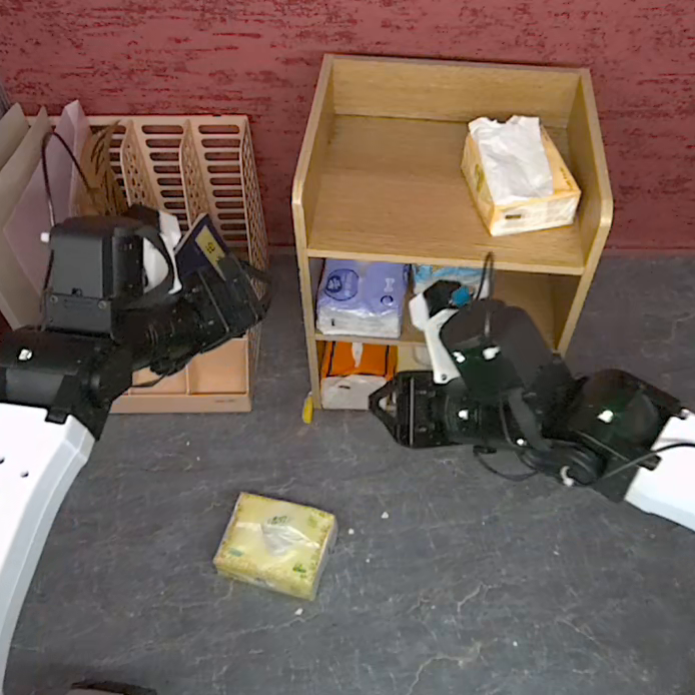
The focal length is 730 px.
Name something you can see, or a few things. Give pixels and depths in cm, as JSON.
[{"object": "purple tissue pack", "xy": [355, 297], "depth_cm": 86.9}, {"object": "beige paper folder", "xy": [8, 169], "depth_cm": 89.9}]
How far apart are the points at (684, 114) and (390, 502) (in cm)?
70.4
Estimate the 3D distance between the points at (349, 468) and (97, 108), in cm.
63.4
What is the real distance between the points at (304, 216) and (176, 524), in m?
0.443
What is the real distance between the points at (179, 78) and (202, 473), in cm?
54.7
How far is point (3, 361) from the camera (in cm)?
48.4
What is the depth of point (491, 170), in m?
0.778
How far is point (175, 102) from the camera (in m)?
1.051
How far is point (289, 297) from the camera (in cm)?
85.7
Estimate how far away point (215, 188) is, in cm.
111.5
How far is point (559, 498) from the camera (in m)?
0.956
